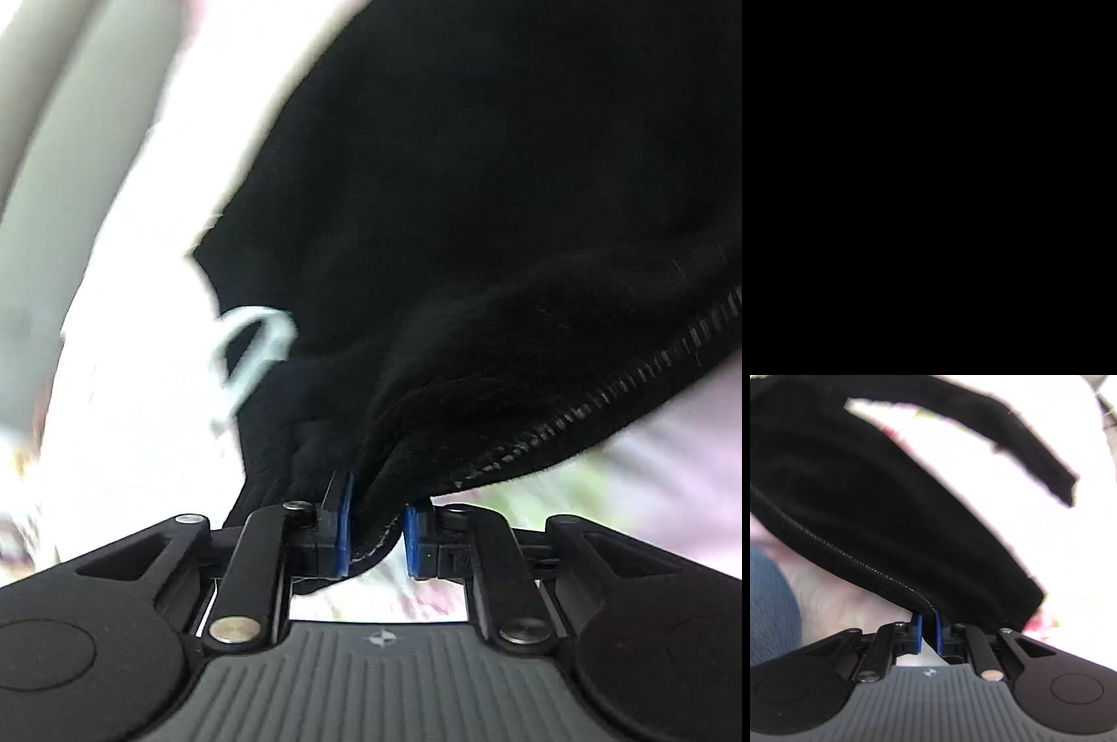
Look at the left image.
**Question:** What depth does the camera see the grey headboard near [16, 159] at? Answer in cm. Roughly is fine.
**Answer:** 87

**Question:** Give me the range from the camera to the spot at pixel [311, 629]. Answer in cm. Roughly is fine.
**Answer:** 6

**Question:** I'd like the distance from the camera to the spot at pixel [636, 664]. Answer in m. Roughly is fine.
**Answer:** 0.05

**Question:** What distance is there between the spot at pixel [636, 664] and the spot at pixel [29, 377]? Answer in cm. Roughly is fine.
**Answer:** 135

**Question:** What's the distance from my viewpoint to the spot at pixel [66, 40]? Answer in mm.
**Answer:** 798

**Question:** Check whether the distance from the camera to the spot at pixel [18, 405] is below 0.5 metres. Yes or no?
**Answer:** No

